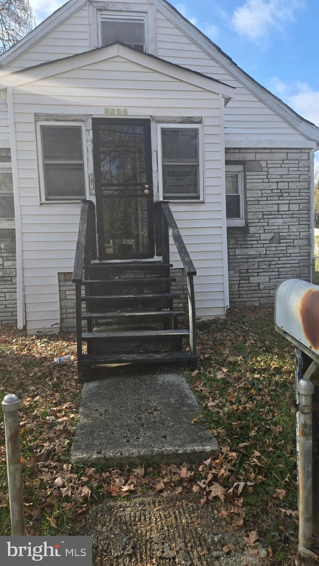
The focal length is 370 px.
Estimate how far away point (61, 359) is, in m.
4.818
